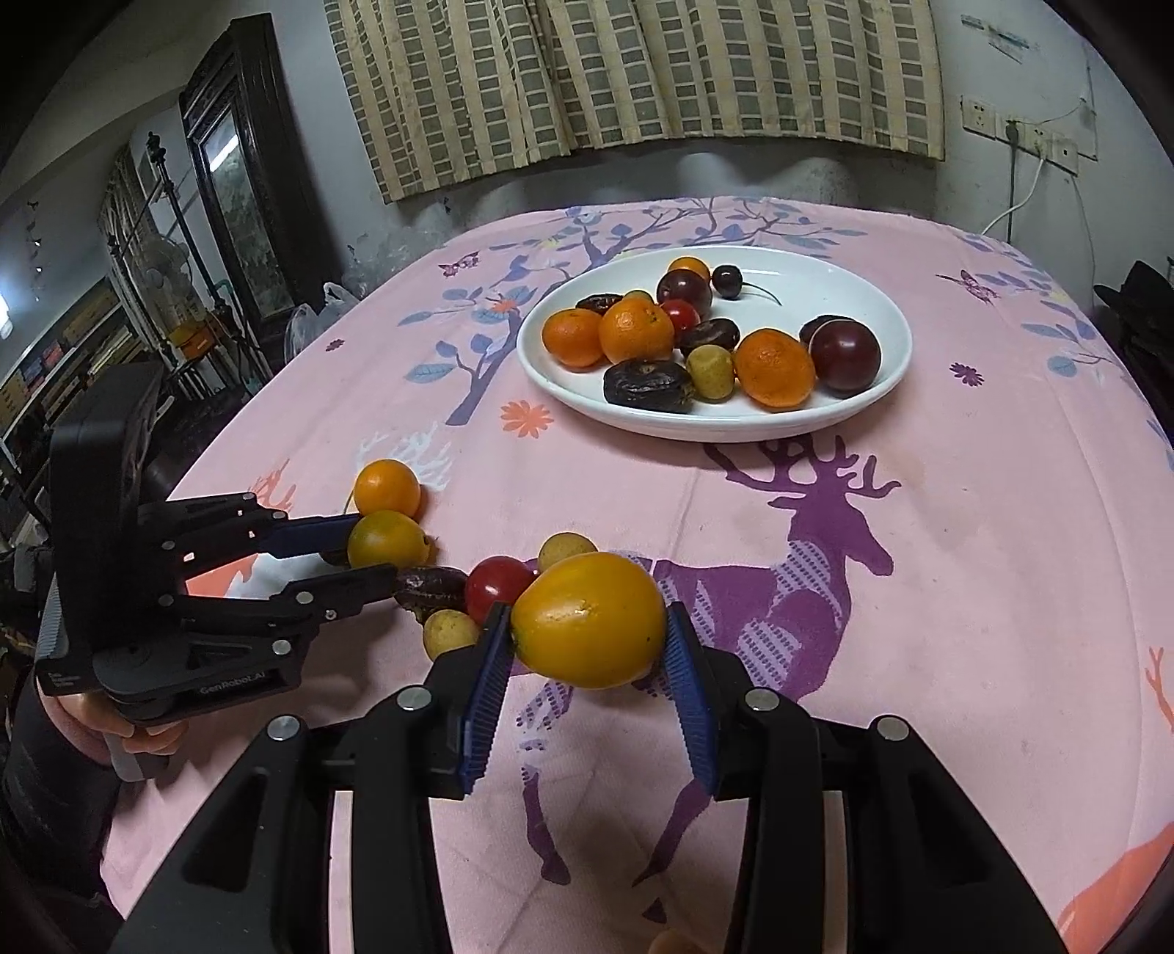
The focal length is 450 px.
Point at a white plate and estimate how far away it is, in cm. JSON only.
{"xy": [808, 286], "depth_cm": 29.4}
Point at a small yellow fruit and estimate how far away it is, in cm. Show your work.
Location: (552, 544)
Opposite edges: (538, 557), (586, 538)
Span in the image = √((586 − 538)² + (557 − 538)²) = 52 px
Actual span ≈ 2.0 cm
Distance = focal length × actual span ÷ span in the image = 450 × 2.0 ÷ 52 = 17.3 cm
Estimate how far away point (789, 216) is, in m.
0.434
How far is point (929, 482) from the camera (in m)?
0.174
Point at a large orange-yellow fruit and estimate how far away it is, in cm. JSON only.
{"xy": [588, 624], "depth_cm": 11.0}
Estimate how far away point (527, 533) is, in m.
0.209
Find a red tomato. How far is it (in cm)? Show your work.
Location: (499, 577)
Opposite edges: (468, 613), (517, 560)
Span in the image = √((517 − 468)² + (613 − 560)²) = 72 px
Actual span ≈ 2.8 cm
Distance = focal length × actual span ÷ span in the image = 450 × 2.8 ÷ 72 = 17.5 cm
